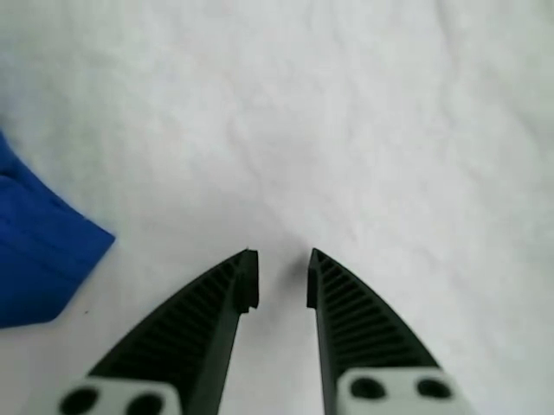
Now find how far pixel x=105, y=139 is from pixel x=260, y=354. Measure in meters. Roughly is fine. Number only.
0.10

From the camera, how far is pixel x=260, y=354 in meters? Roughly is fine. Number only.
0.16

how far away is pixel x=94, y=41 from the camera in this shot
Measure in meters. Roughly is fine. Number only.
0.15

